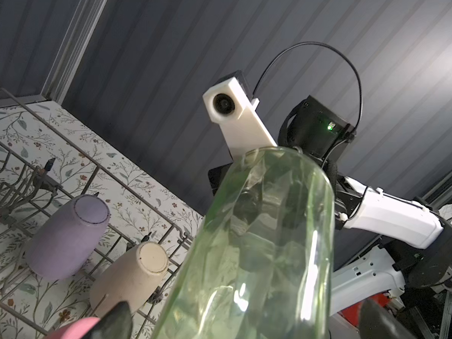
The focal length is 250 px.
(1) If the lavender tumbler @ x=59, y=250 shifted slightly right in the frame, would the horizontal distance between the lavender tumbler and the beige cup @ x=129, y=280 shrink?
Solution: yes
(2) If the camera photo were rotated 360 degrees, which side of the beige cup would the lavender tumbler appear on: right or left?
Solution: left
